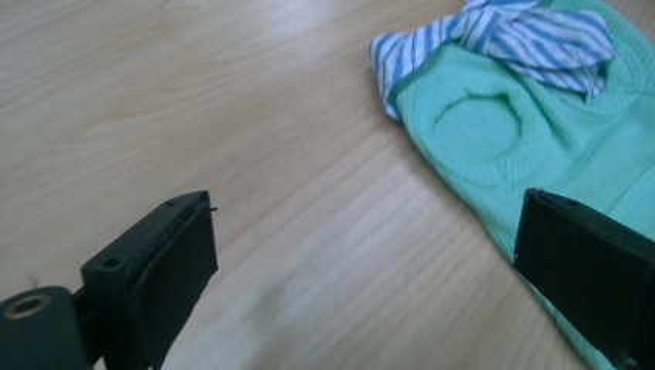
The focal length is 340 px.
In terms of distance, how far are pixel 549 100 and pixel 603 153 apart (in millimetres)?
37

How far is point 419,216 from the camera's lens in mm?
158

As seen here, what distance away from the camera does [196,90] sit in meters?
0.19

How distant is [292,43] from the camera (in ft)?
0.68

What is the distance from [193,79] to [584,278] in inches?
7.89

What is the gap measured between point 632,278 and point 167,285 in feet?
0.30

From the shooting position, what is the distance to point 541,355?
0.430 ft

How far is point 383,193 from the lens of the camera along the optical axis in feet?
0.54

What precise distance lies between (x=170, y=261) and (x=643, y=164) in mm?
217

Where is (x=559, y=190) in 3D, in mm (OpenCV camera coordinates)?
(112, 2, 161)

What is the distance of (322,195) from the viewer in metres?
0.16

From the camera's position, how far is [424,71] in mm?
185

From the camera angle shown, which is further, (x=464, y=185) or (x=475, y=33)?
(x=475, y=33)

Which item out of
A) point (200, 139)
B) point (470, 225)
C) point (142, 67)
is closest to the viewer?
point (470, 225)

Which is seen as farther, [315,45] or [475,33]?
[315,45]

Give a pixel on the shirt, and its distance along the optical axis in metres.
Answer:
(526, 137), 0.171 metres

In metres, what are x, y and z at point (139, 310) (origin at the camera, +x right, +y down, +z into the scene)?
(-0.034, 0.023, 0.060)

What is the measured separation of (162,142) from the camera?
0.18 meters
